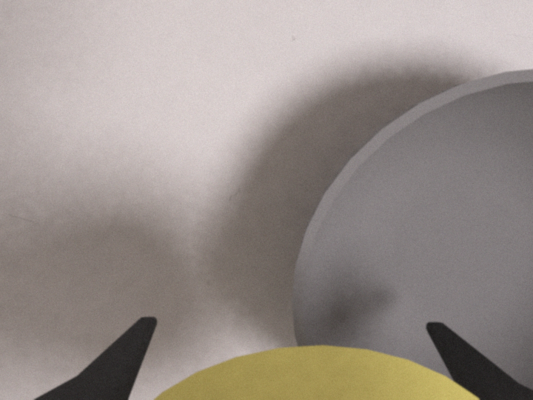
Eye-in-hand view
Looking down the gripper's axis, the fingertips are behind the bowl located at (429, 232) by 2.0 cm.
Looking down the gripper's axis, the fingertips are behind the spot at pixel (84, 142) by 2.3 cm.
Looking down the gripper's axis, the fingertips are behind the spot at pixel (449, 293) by 1.9 cm.
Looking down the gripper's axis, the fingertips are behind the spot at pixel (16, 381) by 2.1 cm.
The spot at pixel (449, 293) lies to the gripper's right.
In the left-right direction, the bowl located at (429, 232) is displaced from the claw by 5.0 cm right.
